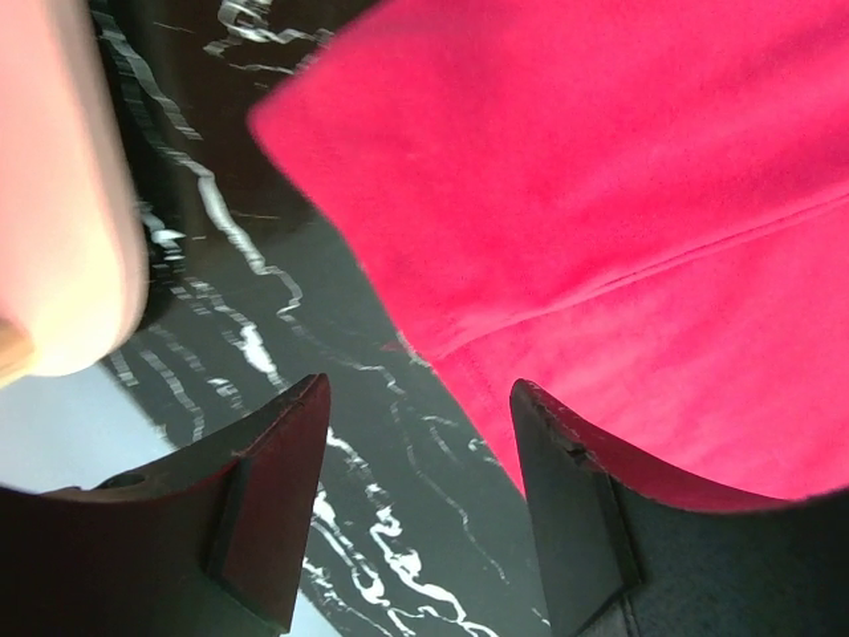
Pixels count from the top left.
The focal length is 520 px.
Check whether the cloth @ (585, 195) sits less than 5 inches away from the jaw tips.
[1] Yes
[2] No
1
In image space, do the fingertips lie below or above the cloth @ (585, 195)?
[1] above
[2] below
2
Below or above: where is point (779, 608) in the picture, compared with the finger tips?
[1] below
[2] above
1
